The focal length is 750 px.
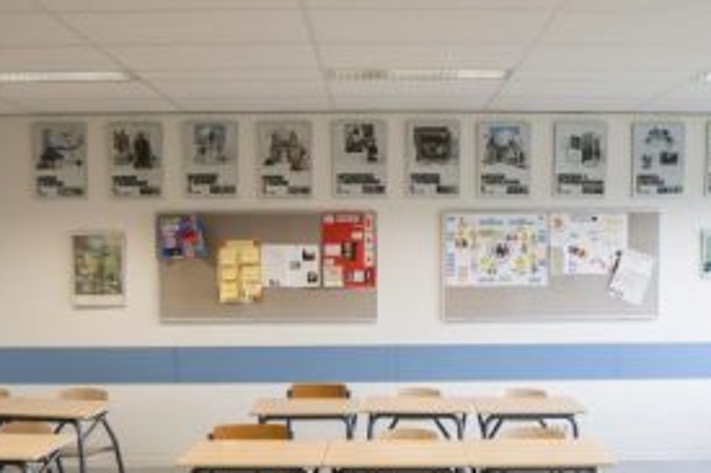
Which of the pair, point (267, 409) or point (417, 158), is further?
point (417, 158)

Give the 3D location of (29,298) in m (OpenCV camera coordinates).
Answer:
(-2.72, 0.56, 6.44)

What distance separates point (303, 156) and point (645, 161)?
2842 millimetres

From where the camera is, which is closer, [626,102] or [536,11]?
[536,11]

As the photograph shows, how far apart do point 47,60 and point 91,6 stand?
115 cm

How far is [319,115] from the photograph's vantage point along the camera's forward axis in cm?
629

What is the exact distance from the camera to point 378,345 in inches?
248

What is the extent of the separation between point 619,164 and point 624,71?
4.96ft

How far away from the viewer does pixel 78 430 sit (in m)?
4.72

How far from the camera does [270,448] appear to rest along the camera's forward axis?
12.6 feet

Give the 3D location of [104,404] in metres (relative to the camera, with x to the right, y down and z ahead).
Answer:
(-1.76, 1.21, 5.31)

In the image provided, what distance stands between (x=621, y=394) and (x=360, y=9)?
4100 millimetres

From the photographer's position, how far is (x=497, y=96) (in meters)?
5.72

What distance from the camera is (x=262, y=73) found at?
5057 mm

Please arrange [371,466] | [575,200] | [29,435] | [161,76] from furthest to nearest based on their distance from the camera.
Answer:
1. [575,200]
2. [161,76]
3. [29,435]
4. [371,466]

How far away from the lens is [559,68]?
4.85 m

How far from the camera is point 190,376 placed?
631cm

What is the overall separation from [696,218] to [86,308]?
17.1 ft

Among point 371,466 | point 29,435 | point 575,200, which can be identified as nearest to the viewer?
point 371,466

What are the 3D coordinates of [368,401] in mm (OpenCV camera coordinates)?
(101, 1162, 5081)

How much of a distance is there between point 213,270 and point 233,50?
234 centimetres

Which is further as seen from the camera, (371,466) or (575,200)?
(575,200)

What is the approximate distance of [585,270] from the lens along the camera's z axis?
20.5ft
